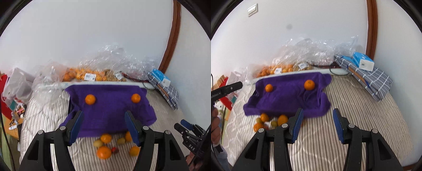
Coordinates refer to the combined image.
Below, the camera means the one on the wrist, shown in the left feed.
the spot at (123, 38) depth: 40.0 cm
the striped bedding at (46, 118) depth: 23.7 cm
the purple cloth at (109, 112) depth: 30.2 cm
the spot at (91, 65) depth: 42.8 cm
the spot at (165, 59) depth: 52.8 cm
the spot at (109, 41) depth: 40.3 cm
